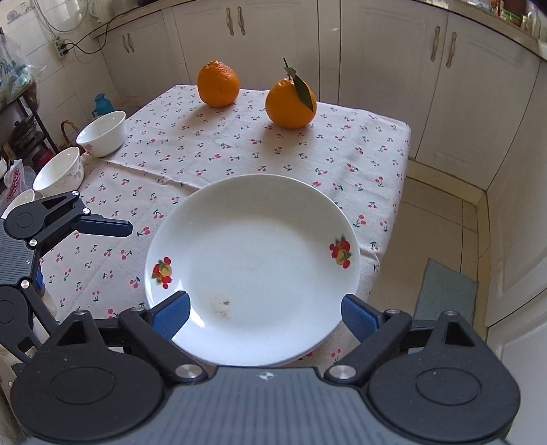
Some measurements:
the floor mat at (446, 293) camera distance = 0.738 meters.
the point at (423, 81) farther than the point at (319, 255) by = 0.515 meters.
closer to viewer the point at (84, 106) vs the point at (221, 389) = The point at (221, 389).
the point at (430, 78)-the point at (90, 256) closer to camera = The point at (90, 256).
sensor-to-point at (178, 305) distance = 0.117 meters.
the floor mat at (446, 293) distance from the point at (178, 305) = 0.922 meters.
3D distance between the point at (430, 78) and the point at (84, 106) = 2.086 meters.
